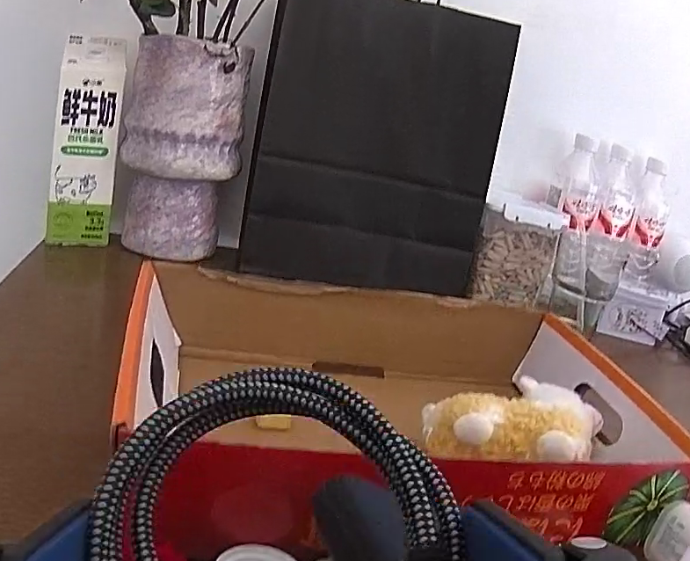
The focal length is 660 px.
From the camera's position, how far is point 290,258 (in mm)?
713

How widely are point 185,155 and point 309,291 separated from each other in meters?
0.257

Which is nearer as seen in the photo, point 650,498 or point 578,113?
point 650,498

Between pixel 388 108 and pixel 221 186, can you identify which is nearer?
pixel 388 108

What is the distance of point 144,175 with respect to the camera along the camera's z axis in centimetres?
67.9

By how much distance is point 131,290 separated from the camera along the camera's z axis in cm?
59.9

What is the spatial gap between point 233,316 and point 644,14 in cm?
70.6

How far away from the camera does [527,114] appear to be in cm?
81.4

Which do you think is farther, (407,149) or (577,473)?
(407,149)

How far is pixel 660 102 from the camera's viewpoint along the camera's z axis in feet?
2.722

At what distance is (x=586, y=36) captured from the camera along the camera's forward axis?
78.8 centimetres

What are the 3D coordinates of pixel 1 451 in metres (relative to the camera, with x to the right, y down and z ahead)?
(-0.193, 0.094, 0.325)

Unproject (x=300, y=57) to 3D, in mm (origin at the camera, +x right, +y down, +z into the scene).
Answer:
(-43, -233, 659)

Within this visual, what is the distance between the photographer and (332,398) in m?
0.160

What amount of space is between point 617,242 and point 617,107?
0.184 metres

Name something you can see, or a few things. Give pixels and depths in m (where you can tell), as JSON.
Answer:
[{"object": "coiled black braided cable", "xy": [265, 394]}, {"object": "black paper bag", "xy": [380, 139], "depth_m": 0.693}, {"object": "red cardboard box", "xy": [555, 477], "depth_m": 0.303}, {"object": "purple vase", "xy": [182, 148], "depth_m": 0.653}, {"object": "milk carton", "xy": [85, 156], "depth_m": 0.664}]

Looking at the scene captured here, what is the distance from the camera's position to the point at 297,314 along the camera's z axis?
49.5 centimetres

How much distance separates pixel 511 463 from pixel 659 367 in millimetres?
504
